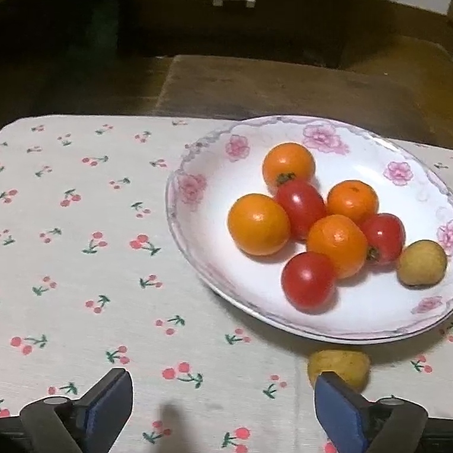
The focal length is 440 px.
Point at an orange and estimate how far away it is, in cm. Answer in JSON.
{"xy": [258, 225], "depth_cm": 23.4}
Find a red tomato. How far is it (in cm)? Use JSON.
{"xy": [308, 278], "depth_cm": 21.5}
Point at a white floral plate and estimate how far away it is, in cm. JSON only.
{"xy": [374, 310], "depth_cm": 23.3}
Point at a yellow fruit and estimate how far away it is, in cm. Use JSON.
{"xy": [423, 262], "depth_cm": 22.6}
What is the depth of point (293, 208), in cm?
24.8
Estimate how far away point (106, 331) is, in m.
0.221
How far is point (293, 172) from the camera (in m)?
0.267
